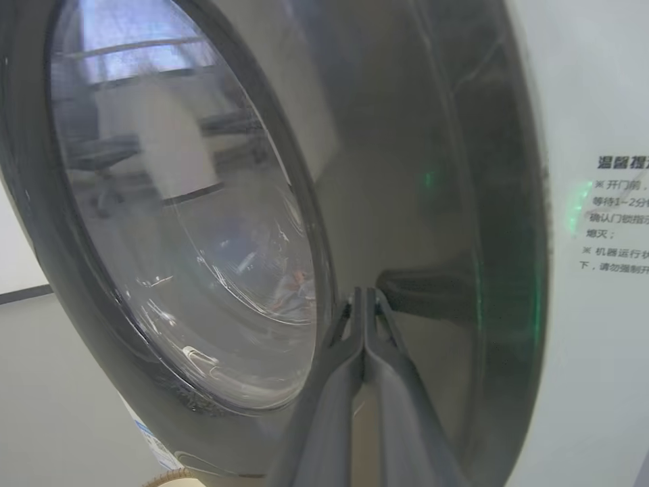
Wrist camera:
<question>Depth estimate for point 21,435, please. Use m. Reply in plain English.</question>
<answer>The depth of point 21,435 is 0.688m.</answer>
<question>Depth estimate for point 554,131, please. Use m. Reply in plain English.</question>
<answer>The depth of point 554,131 is 0.101m.</answer>
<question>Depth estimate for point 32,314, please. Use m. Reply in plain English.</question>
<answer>The depth of point 32,314 is 1.154m.</answer>
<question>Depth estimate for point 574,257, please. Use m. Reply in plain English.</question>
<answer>The depth of point 574,257 is 0.110m.</answer>
